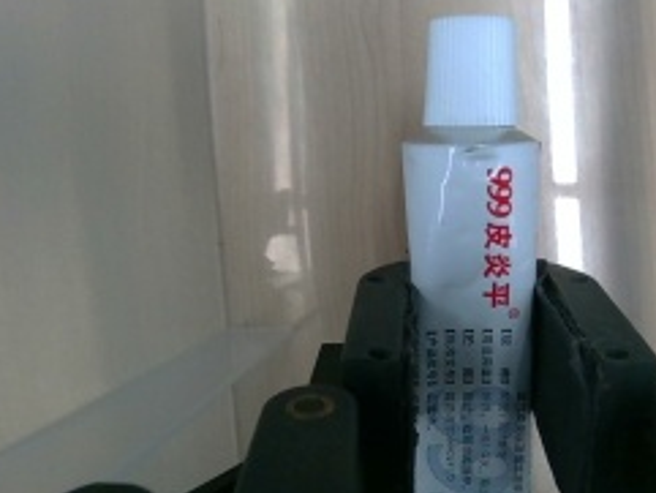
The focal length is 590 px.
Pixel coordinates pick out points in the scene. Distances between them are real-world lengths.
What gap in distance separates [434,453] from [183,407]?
7.2 cm

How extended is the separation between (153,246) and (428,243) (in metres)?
0.07

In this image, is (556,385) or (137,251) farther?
(137,251)

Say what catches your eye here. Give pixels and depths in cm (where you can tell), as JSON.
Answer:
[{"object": "clear plastic wall", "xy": [36, 221]}, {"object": "white tube", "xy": [469, 241], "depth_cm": 8.8}]

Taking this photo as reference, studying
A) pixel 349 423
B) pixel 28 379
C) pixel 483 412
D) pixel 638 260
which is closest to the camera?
pixel 349 423

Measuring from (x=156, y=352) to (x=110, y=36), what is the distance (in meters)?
0.07

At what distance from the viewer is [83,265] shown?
0.478 feet

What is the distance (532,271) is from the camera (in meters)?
0.09

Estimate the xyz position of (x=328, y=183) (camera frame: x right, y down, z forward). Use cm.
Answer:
(0.1, -1.4, 13.5)

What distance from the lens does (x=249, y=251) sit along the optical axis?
0.456 ft

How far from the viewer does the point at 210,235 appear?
0.14 meters

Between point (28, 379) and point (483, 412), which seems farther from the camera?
point (28, 379)

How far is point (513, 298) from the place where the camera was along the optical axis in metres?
0.09

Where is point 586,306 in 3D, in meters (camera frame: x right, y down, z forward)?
(0.038, 0.009, 0.082)

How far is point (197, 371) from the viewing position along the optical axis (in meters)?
0.14

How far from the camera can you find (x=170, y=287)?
5.62 inches

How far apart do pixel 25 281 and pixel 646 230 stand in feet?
0.47

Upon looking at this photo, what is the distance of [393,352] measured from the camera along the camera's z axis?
0.248 feet
